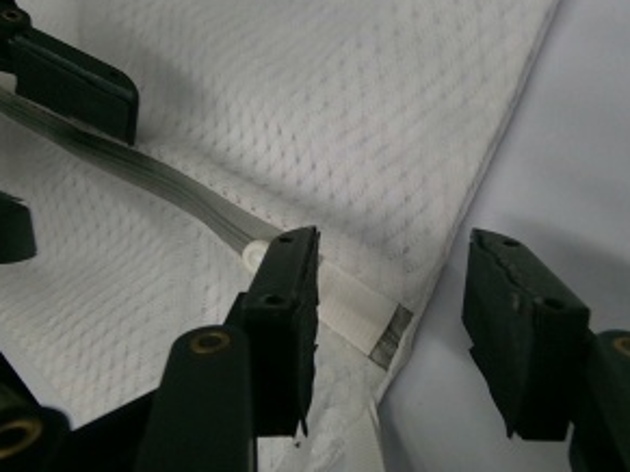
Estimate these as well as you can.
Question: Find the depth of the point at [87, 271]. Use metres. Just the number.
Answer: 0.192

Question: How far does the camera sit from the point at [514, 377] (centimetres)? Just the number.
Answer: 7.1

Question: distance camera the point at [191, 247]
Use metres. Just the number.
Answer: 0.167

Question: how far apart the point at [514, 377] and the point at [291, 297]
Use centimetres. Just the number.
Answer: 3.6

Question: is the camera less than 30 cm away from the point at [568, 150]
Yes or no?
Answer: yes

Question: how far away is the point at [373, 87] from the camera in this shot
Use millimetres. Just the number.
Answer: 145

